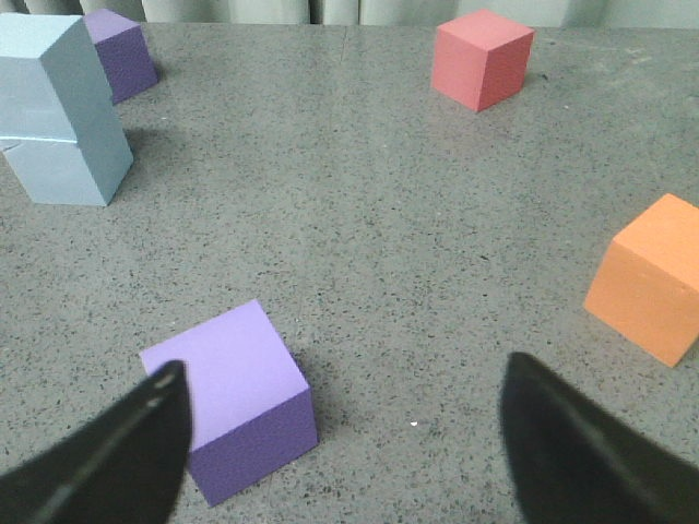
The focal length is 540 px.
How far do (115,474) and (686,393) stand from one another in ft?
1.04

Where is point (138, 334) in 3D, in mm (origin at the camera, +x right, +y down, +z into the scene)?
(-130, 53, 337)

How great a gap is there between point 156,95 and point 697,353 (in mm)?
490

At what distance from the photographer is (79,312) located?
13.74 inches

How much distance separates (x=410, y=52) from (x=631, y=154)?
0.812 feet

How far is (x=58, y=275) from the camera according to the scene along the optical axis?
371 millimetres

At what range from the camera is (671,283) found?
0.931ft

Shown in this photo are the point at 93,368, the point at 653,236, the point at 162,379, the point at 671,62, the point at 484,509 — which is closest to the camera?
the point at 162,379

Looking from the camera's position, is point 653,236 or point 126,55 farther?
point 126,55

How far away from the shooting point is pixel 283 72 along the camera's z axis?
0.55 meters

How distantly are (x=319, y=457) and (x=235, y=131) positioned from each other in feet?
1.01

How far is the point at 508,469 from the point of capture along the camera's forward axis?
0.911ft

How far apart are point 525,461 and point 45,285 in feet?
1.16

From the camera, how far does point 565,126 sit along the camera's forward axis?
478 mm

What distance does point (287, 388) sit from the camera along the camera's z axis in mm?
243

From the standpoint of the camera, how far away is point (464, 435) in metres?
0.29

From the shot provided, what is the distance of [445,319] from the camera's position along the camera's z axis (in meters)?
0.34

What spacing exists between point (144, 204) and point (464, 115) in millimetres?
288

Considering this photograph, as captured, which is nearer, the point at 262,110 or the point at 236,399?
the point at 236,399

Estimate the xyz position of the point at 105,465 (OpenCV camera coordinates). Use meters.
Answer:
(-0.034, 0.031, 0.077)

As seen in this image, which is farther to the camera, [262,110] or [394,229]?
[262,110]

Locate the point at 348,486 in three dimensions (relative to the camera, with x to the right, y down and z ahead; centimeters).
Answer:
(0.1, 11.9, 27.1)

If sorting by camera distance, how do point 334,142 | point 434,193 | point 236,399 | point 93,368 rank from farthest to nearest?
point 334,142, point 434,193, point 93,368, point 236,399
